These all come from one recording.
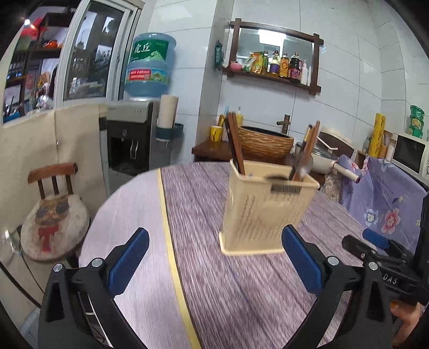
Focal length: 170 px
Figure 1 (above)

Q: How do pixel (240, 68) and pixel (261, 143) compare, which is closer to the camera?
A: Pixel (261, 143)
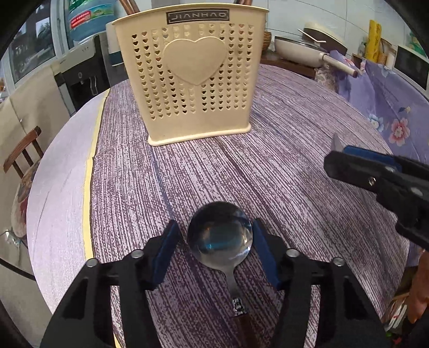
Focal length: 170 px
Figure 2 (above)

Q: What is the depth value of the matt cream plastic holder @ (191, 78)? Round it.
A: 13 cm
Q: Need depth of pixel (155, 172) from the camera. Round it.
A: 16 cm
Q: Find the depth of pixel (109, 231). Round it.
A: 12 cm
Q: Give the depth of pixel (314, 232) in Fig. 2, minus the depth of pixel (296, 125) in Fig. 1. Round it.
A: -100 cm
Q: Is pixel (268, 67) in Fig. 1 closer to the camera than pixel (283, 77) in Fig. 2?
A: No
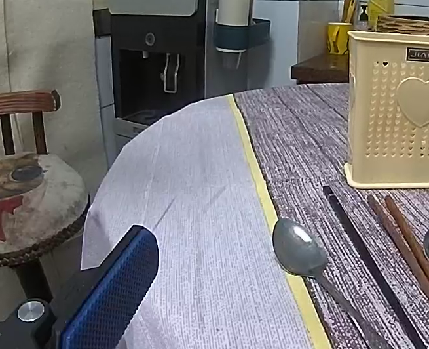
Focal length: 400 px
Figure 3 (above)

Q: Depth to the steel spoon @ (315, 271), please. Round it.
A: 28 cm
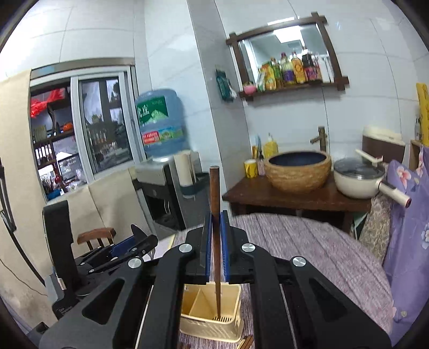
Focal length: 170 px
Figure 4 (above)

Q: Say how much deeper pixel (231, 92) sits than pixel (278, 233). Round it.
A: 39 cm
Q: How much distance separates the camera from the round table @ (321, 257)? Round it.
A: 34 cm
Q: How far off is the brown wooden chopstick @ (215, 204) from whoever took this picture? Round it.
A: 12 cm
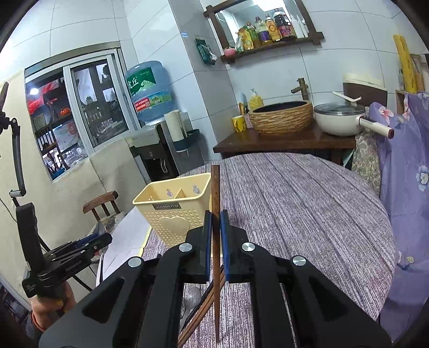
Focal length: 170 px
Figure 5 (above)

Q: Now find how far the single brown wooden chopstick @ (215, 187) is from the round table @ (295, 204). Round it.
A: 32 cm
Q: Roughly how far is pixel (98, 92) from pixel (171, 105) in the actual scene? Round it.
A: 60 cm
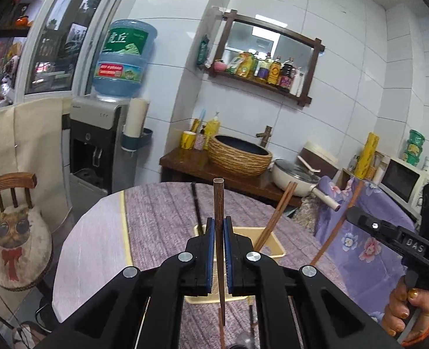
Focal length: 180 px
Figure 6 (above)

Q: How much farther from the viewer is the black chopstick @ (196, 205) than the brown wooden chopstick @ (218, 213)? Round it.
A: 47 cm
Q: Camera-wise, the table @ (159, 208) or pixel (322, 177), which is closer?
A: The table @ (159, 208)
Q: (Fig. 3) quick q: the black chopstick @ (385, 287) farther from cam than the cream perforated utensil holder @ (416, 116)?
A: No
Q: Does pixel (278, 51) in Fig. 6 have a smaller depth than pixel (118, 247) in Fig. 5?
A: No
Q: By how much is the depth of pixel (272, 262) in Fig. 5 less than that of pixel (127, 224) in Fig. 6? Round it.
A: 35 cm
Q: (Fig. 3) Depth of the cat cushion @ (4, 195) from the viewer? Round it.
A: 63 cm
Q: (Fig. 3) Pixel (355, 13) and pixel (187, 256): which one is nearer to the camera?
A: Pixel (187, 256)
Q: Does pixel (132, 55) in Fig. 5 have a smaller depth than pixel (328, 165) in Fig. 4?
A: No
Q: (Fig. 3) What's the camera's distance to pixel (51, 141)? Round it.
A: 103 cm
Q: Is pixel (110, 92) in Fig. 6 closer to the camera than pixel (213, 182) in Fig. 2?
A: No
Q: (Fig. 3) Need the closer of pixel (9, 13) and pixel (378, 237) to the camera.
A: Pixel (378, 237)
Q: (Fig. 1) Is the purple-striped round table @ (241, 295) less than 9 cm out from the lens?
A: No
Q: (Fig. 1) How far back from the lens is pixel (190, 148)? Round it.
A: 100 cm
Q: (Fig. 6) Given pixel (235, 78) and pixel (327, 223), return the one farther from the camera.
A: Pixel (235, 78)
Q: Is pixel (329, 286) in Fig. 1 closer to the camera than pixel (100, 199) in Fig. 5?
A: Yes
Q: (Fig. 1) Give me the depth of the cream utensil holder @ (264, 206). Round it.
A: 23 cm
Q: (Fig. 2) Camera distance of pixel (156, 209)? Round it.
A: 14 cm
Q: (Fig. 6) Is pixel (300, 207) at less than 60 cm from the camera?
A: No
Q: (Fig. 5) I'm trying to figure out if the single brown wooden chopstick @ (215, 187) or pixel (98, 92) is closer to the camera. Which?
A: The single brown wooden chopstick @ (215, 187)
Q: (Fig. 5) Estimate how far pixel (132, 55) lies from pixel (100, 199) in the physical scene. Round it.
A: 111 cm
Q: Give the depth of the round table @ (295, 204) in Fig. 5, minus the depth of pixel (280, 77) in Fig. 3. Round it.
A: -80 cm
